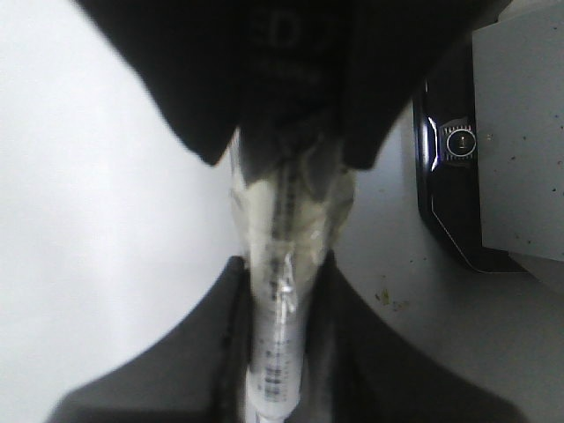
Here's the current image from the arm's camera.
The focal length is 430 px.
the marker at (278, 291) observed depth (millimetres): 102
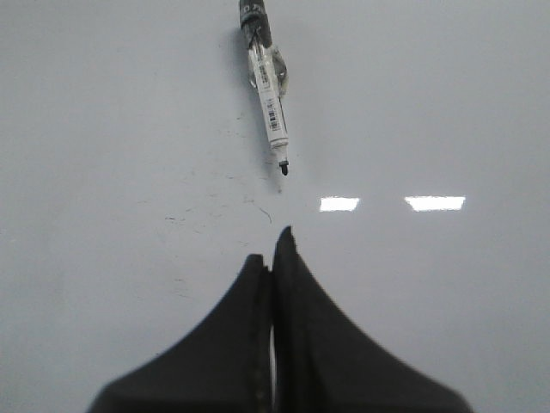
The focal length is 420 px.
the spot at pixel (493, 116) observed depth (millimetres): 323
